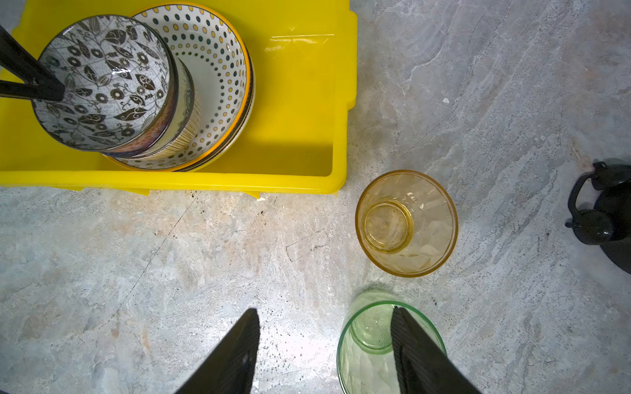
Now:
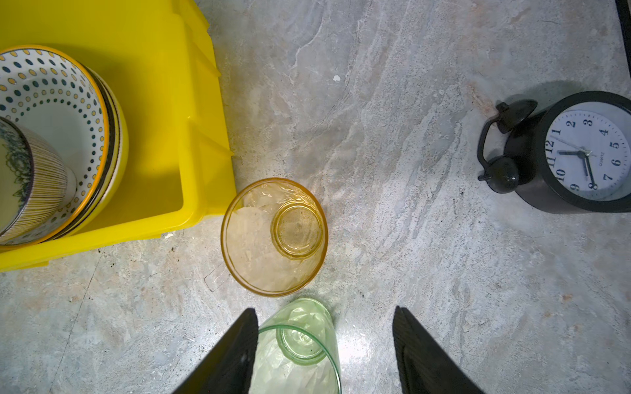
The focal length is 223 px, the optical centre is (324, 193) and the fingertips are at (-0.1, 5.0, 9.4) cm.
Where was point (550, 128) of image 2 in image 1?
out of view
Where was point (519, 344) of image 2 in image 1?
[582, 391]
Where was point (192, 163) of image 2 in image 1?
[346, 140]
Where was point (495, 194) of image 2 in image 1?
[580, 243]
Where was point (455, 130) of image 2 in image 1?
[550, 175]
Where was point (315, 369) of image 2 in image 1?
[383, 360]
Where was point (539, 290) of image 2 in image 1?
[609, 345]
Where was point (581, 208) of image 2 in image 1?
out of view
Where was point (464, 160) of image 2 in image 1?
[554, 204]
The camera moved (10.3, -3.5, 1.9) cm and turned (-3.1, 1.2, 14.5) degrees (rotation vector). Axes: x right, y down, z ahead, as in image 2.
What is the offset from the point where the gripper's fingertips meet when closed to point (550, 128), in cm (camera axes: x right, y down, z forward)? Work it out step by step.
In image 1: out of view, so can't triangulate
Depth ~ 20.5 cm
Right of the camera ~ 20.9 cm
Down from the camera ~ -5.7 cm
Offset = (right, down, depth) - fingertips = (20.9, -5.7, 20.5) - (-0.1, 5.0, 9.4) = (21.0, -10.7, 11.1) cm
Between the fingers? no
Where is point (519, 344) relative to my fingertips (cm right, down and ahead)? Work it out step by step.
In image 1: (582, 391)
Lens distortion: small
With the camera's turn undone = (582, 391) rotated by (3.1, -1.2, -14.5) degrees = (599, 301)
Shift in x = 599 - 519 = 80 px
Pixels from centre = 599 - 324 = 275 px
Depth = (focal length * move right - pixels from centre * move ahead) / shift = (223 * 10.3 - 275 * 1.9) / 80 = (2296.9 - 522.5) / 80 = 1774.4 / 80 = 22.2 cm
Right of the camera ~ 19.5 cm
Down from the camera ~ 14.2 cm
Offset = (right, down, depth) - fingertips = (19.5, 14.2, 22.2) - (-0.1, 5.0, 9.4) = (19.6, 9.2, 12.8) cm
Between the fingers? no
